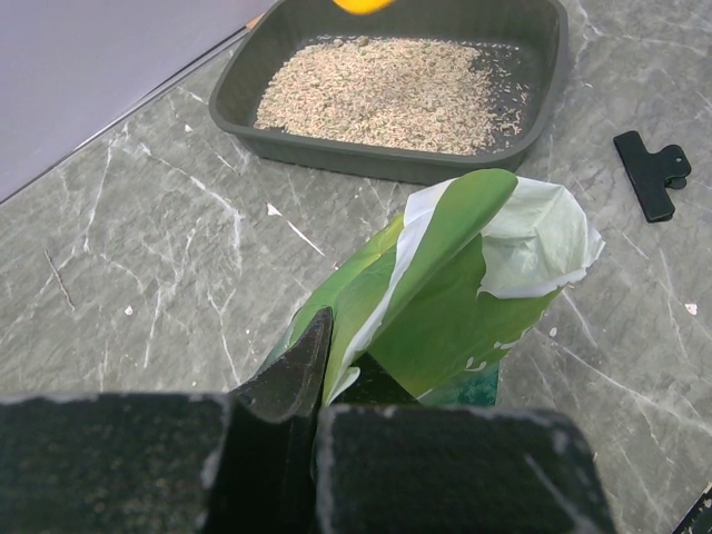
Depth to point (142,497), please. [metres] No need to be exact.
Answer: Roughly 0.03 meters.
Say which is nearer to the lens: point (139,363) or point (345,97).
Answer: Point (139,363).
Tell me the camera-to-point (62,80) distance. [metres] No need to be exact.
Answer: Roughly 0.55 meters.
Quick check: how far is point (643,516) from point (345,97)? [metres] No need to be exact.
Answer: Roughly 0.48 meters.
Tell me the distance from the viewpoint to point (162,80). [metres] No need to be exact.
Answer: Roughly 0.64 meters.
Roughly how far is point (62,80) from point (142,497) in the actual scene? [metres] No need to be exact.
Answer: Roughly 0.68 meters.
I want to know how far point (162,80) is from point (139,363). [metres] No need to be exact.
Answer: Roughly 0.44 meters.
